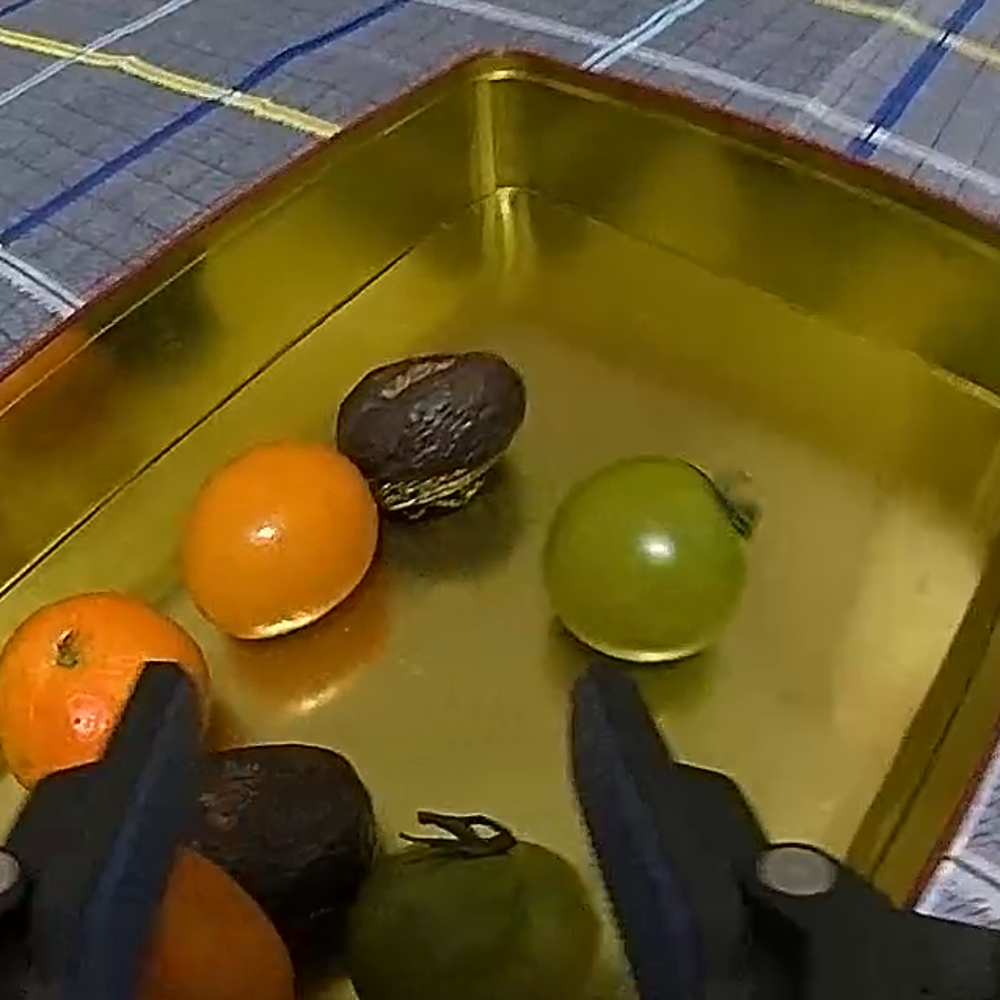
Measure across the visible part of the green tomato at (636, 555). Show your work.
Real span ≈ 3.7 cm
Edges: (549, 526), (743, 591)
Span in pixels = sqrt((743 - 549)^2 + (591 - 526)^2) = 205 px
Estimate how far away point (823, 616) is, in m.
0.176
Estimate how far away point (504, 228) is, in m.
0.265
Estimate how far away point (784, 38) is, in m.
0.338
